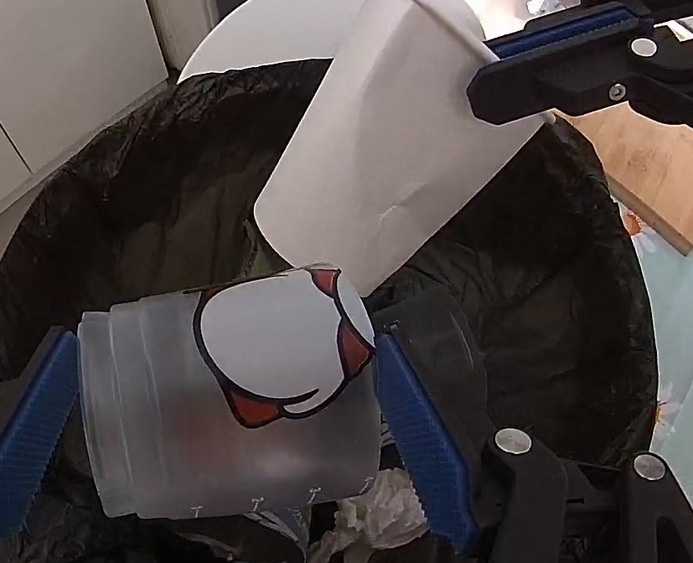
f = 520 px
* **the wooden board located at x=662, y=172 depth (from camera):** 409 mm
* **camera depth of the black-bagged trash bin located at x=561, y=331:** 214 mm
* **Distance (the surface at x=252, y=386, the black-bagged trash bin located at x=561, y=331):** 156 mm
* **depth at the surface at x=9, y=143:** 1056 mm
* **the frosted plastic cup located at x=226, y=406 distance to camera:** 106 mm
* **foreground pick, the surface at x=304, y=212 vs the surface at x=450, y=25:** The surface at x=450, y=25
* **the surface at x=660, y=105 z-depth:** 105 mm
